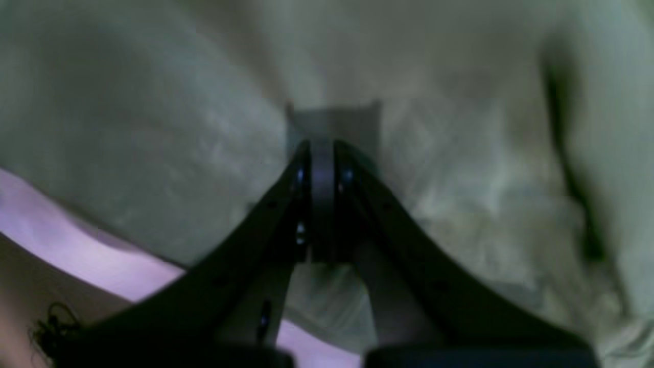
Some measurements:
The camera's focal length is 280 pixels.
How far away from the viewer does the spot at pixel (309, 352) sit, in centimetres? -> 15.6cm
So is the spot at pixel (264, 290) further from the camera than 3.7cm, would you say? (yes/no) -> yes
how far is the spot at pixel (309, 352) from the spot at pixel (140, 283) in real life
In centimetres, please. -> 10.4cm
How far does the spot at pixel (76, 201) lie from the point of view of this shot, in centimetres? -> 14.5cm
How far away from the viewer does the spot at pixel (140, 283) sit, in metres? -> 0.161m
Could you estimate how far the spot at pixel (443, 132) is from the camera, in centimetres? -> 10.9cm
